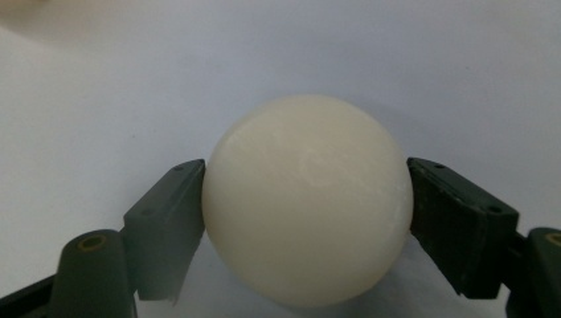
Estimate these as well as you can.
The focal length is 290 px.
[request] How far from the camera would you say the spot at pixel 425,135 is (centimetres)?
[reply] 12.4 cm.
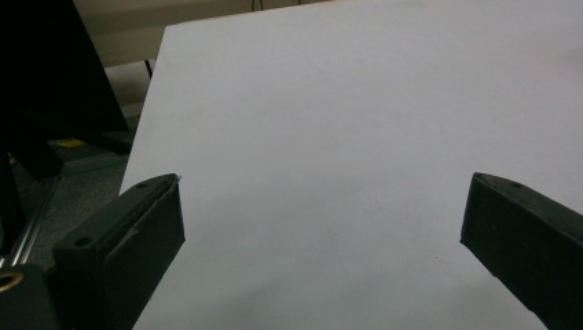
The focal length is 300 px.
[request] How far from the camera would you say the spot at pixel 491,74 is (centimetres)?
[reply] 23.8 cm.
